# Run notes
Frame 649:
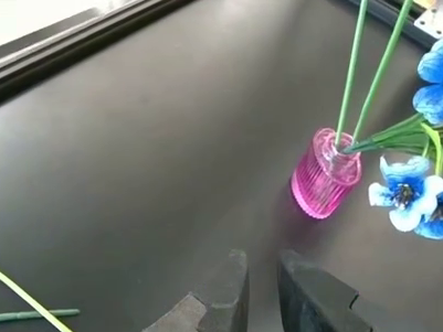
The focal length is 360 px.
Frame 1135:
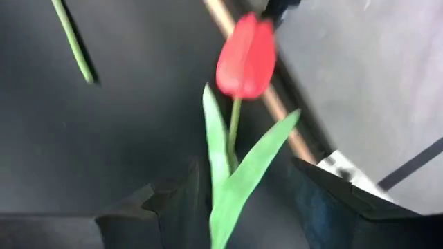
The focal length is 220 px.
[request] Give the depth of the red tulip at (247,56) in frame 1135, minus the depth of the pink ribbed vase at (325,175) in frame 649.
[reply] -19.1 centimeters
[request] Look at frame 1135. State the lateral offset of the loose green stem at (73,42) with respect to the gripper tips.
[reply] left 10.6 centimeters
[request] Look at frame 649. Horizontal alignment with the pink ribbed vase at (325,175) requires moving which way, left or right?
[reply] right
